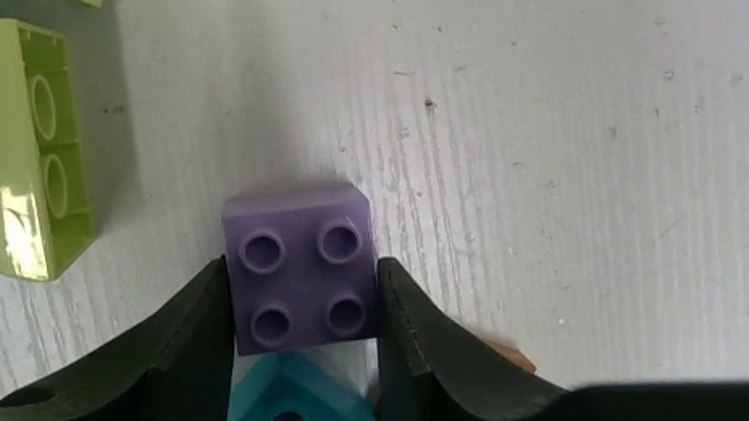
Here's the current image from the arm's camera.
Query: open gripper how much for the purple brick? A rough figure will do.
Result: 3 centimeters
